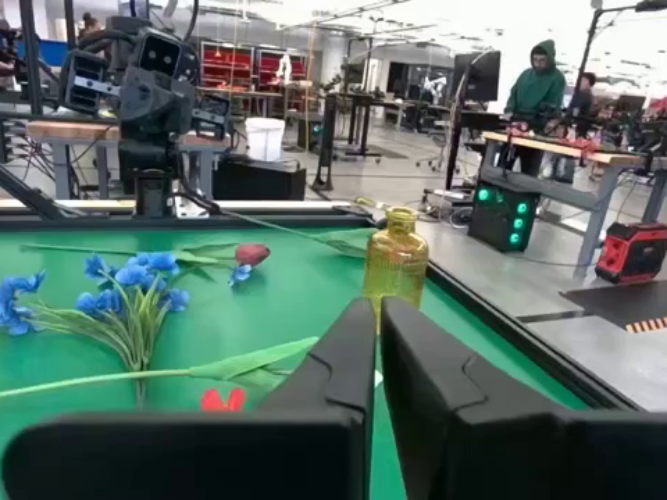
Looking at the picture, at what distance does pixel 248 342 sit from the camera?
1.431 feet

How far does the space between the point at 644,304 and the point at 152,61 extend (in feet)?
10.32

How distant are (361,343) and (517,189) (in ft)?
11.79

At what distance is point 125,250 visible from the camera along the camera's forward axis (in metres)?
0.62

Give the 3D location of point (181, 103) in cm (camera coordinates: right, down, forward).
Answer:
(-17.3, -16.6, 50.1)

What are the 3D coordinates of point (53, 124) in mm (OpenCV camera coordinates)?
(-1187, -533, 1852)

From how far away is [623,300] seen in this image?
2.81 meters

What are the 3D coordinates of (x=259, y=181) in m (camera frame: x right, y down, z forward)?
(-0.467, -0.431, 2.789)

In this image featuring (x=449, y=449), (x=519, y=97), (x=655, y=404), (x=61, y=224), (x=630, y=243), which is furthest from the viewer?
(x=519, y=97)

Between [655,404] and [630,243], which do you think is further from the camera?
[630,243]

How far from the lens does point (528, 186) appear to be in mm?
3381

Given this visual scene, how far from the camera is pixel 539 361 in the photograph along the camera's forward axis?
17.81 inches

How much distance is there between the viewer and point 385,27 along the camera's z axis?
4.91 meters

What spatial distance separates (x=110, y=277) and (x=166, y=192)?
0.909 feet

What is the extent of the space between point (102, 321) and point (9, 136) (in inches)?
80.67

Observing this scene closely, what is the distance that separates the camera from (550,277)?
121.16 inches

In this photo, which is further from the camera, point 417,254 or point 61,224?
point 61,224

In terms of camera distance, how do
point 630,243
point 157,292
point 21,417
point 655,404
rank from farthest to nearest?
point 630,243 → point 655,404 → point 157,292 → point 21,417

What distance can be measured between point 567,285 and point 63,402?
3.17 metres

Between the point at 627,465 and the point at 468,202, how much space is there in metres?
4.47

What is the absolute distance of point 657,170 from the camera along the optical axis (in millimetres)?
2894

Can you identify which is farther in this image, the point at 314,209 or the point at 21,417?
the point at 314,209

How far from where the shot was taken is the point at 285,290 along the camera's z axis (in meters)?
0.55
